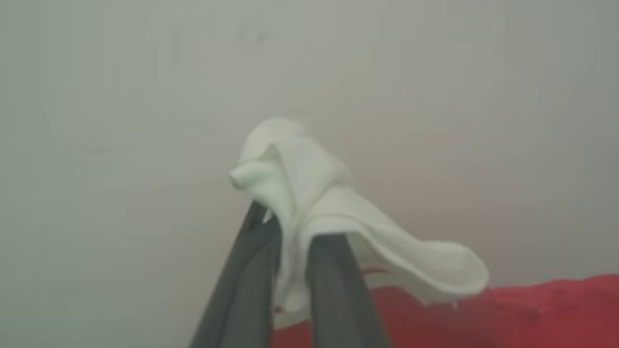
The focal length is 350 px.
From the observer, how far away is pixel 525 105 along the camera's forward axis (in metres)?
0.285

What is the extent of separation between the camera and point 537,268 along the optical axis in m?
0.369

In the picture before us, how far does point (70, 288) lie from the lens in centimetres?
34.9

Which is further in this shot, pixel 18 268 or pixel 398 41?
pixel 18 268

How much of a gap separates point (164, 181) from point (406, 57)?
22.0 centimetres

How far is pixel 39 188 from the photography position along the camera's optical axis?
29.4 centimetres

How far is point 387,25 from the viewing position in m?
0.249

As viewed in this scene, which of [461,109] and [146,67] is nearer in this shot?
[146,67]

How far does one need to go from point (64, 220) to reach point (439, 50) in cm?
34.9

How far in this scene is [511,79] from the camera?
10.76 inches

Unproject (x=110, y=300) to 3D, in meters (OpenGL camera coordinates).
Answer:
(-0.202, -0.128, -0.358)

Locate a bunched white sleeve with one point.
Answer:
(309, 190)

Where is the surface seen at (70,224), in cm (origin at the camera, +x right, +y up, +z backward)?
(-21.5, -4.5, -31.3)

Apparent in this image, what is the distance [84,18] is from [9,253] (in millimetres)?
243

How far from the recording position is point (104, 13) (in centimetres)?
23.4

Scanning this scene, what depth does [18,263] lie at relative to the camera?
33.4cm

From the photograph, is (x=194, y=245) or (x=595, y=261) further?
(x=595, y=261)

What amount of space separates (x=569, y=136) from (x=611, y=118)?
39 millimetres
